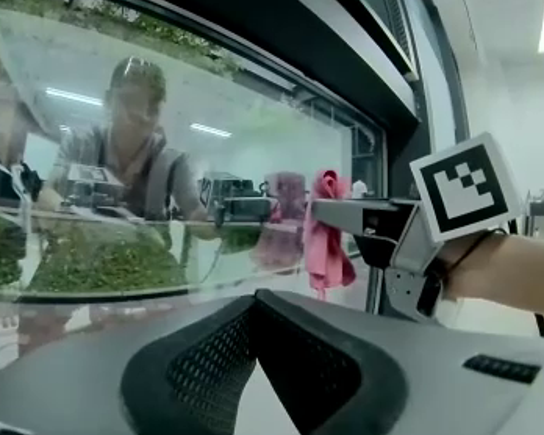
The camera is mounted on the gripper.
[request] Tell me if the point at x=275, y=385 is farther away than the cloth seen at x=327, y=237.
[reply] no
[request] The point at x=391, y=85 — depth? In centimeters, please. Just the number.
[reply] 29.7
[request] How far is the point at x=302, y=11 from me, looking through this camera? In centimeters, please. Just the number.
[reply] 17.1
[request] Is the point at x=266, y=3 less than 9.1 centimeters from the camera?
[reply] no
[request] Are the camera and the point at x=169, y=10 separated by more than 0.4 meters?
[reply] no
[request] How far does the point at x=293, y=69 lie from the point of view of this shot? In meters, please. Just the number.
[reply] 0.264
